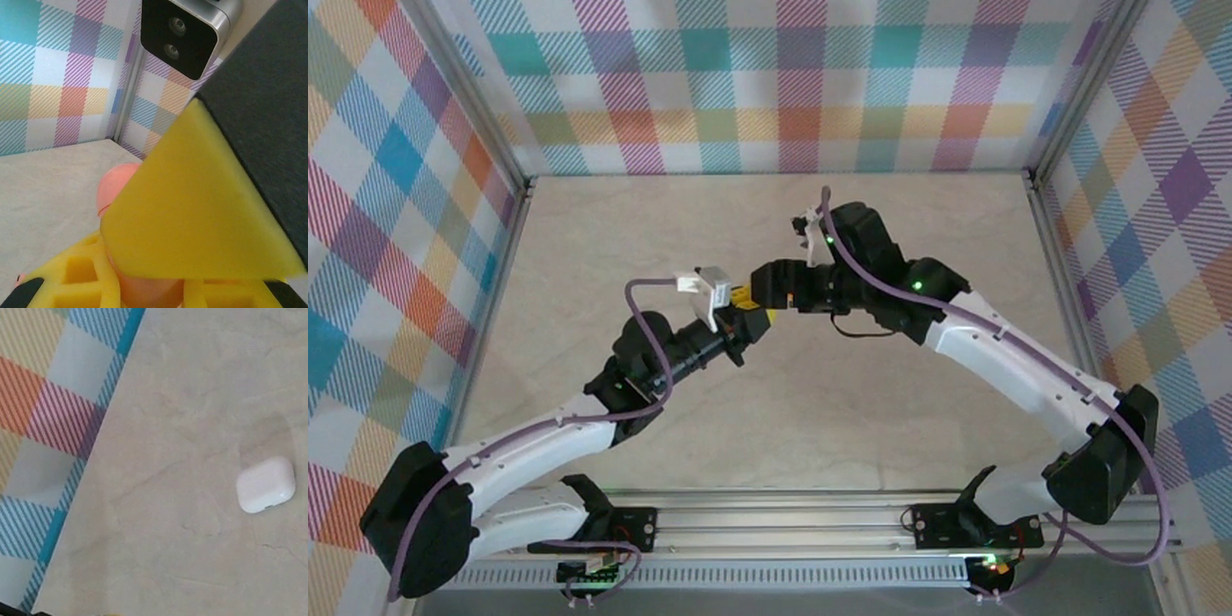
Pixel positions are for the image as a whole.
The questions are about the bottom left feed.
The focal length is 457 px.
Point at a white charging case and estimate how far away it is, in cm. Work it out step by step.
Pixel: (264, 484)
Edge pixels: (238, 495), (294, 473)
Span in pixels = sqrt((294 - 238)^2 + (495 - 473)^2) = 60 px
True span: about 5.7 cm
Distance = focal length * true span / span in pixels = 457 * 5.7 / 60 = 43.4 cm
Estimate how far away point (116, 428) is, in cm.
62.5
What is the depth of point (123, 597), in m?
0.539
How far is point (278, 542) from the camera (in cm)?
41.9
